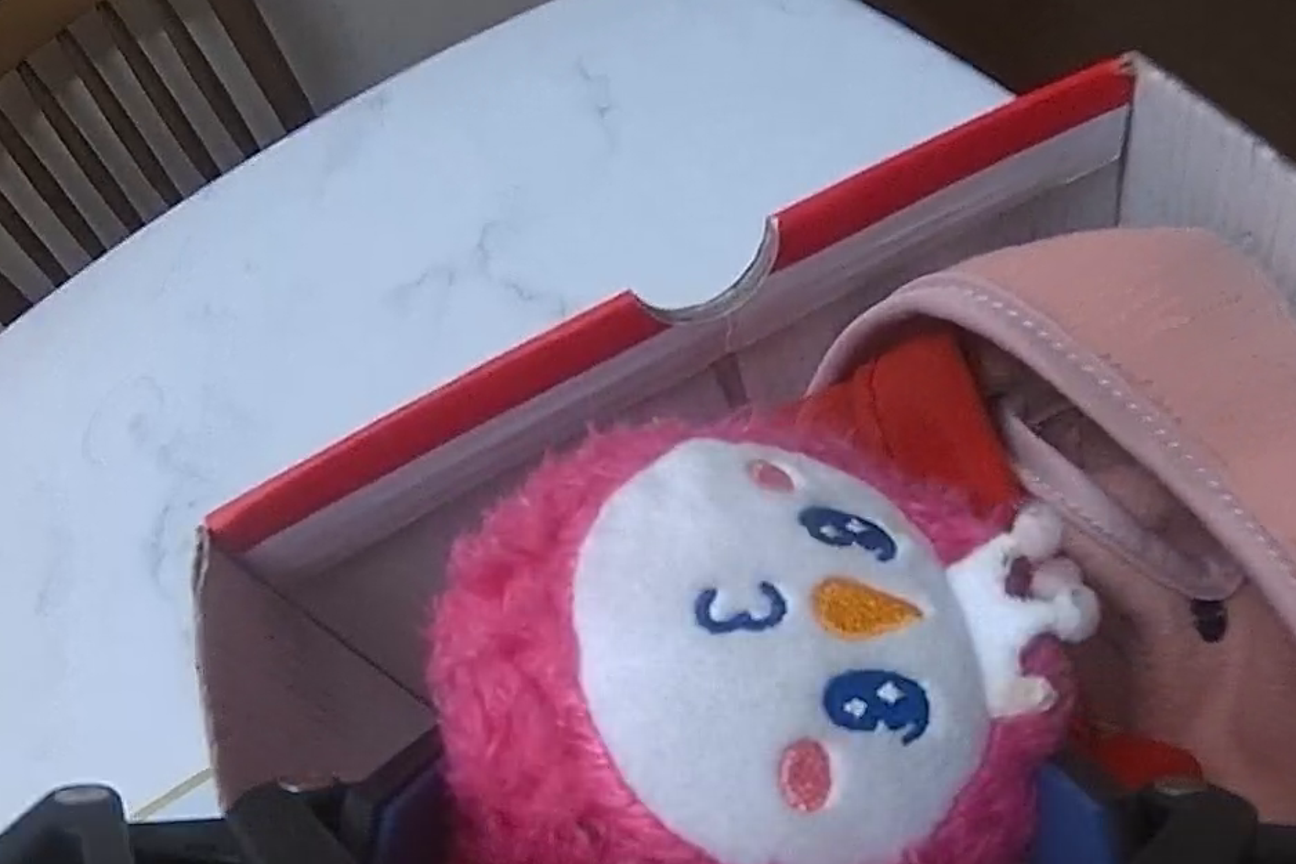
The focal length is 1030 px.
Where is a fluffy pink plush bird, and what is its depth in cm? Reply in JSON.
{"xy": [761, 701], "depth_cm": 10.9}
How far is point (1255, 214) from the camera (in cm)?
17.1
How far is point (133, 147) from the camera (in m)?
0.857
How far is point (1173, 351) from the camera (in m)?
0.156
